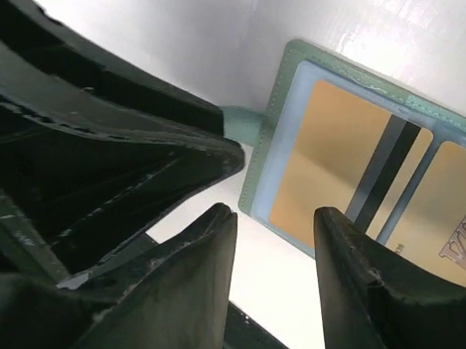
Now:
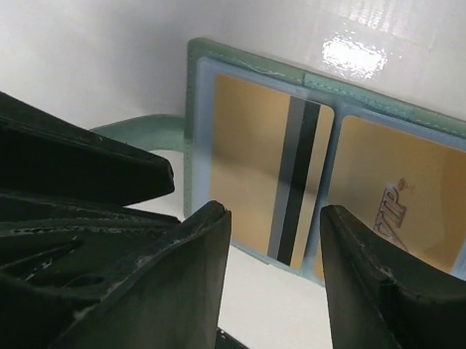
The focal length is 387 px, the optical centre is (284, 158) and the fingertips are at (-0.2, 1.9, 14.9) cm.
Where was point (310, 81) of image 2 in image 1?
[412, 102]
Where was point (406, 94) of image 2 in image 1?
out of view
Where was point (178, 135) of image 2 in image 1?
[252, 129]
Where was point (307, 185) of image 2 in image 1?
[386, 197]
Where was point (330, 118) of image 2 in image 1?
[428, 140]
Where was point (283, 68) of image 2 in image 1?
[386, 85]
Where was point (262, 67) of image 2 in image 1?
[365, 81]
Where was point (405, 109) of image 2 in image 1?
out of view
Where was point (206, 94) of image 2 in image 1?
[299, 97]
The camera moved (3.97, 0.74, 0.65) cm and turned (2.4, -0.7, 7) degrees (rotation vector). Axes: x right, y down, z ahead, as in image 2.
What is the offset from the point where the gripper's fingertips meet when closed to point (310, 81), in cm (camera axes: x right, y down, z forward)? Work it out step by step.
In image 1: (412, 102)
Lens distortion: small
Corrected for the turn = (412, 102) rotated by (-2.4, 0.7, -7) degrees = (410, 103)
Parallax in x = 410 − 310 = 100 px
Pixels from centre = 410 − 284 = 126 px
Depth = (focal length × move right − pixels from centre × move ahead) / parallax = (387 × 3.97 − 126 × 0.65) / 100 = (1536.39 − 81.9) / 100 = 1454.49 / 100 = 14.5 cm
Right of the camera = (x − centre x) × depth / focal length = (310 − 284) × 14.5 / 387 = 1.0 cm
Down from the camera = (y − centre y) × depth / focal length = (81 − 158) × 14.5 / 387 = -2.9 cm
From the fingertips = (right, down, depth) − fingertips = (1.0, -2.9, 14.5) − (-0.2, 1.9, 14.9) = (1.2, -4.8, -0.4) cm
Is that point where the fingertips would close? no
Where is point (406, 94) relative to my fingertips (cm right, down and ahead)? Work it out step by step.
In image 1: out of view, so can't triangulate
Depth by eye ≈ 13.2 cm
Right of the camera = (x − centre x) × depth / focal length = (406 − 284) × 13.2 / 387 = 4.2 cm
Down from the camera = (y − centre y) × depth / focal length = (94 − 158) × 13.2 / 387 = -2.2 cm
From the fingertips = (right, down, depth) − fingertips = (4.2, -2.2, 13.2) − (-0.2, 1.9, 14.9) = (4.4, -4.1, -1.7) cm
Is that point where the fingertips would close? no
